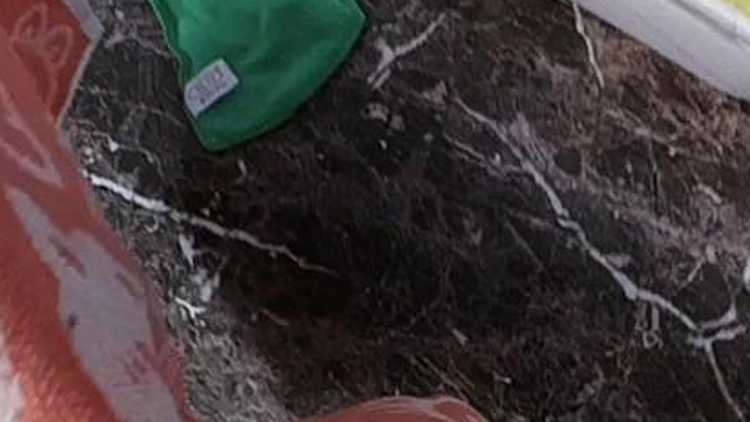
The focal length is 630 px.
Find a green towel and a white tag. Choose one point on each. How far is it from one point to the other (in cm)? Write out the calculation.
Green towel: pixel (260, 19), depth ≈ 37.6 cm
White tag: pixel (214, 83), depth ≈ 37.0 cm
Gap across the image ≈ 5.2 cm
Depth gap = 37.6 − 37.0 = 0.6 cm
Straight-line distance = √(gap across the image² + depth gap²) = √(5.2² + 0.6²) = 5.2 cm
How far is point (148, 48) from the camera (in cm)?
41.1
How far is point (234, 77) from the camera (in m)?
0.37
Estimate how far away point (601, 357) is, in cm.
27.0
